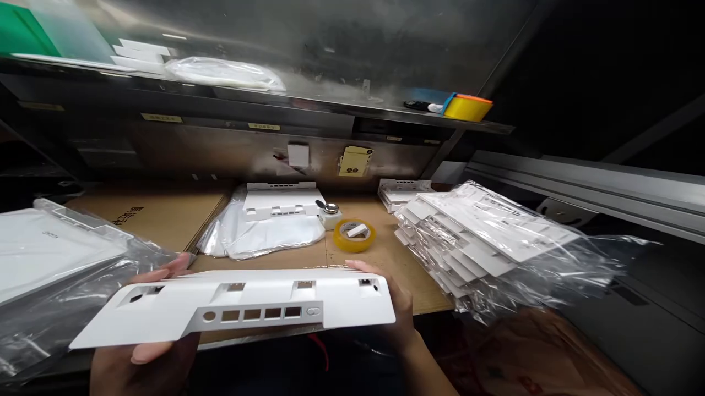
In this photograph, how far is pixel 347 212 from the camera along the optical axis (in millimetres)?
613

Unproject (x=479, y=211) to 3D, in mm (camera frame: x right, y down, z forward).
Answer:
(282, 34, 375)

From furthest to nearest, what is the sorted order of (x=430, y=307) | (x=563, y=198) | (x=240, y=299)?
(x=563, y=198) → (x=430, y=307) → (x=240, y=299)

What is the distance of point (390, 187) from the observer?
671mm

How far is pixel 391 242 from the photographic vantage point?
500 millimetres

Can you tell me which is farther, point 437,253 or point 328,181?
point 328,181

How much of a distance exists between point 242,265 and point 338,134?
22.26 inches

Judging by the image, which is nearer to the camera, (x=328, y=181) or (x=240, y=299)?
(x=240, y=299)

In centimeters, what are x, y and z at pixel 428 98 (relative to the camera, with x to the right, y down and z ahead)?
(21.5, -36.5, 47.0)

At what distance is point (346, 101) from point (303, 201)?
38.3 cm

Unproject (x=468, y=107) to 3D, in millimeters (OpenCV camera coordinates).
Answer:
(267, -275, 388)

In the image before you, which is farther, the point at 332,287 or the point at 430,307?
the point at 430,307

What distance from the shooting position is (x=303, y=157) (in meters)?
0.53

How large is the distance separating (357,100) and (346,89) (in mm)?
42

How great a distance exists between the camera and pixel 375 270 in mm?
222

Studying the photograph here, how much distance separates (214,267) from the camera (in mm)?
368

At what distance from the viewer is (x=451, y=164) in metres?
0.82

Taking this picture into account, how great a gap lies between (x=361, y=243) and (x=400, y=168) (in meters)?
0.41

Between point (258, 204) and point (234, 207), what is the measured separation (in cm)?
8.8

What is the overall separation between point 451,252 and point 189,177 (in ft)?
2.59

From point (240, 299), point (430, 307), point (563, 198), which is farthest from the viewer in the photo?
point (563, 198)

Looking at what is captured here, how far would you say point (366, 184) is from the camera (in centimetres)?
70.1

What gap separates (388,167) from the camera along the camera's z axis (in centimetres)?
65.7
